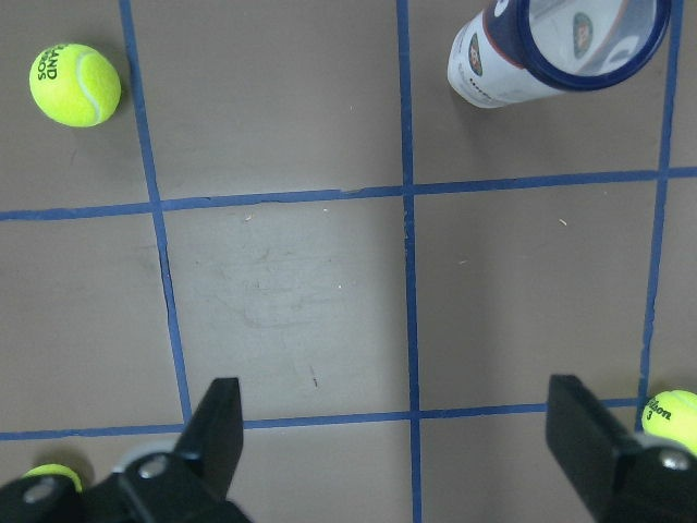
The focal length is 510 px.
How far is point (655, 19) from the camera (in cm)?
24.7
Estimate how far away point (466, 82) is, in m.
0.39
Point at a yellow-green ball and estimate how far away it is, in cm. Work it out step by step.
Pixel: (73, 82)
Endpoints: (75, 44), (75, 125)
Size in pixels = 125 - 44 = 81 px
True size: about 6.4 cm
Depth = focal length * true size / size in pixels = 510 * 6.4 / 81 = 40.3 cm
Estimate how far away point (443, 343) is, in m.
0.52
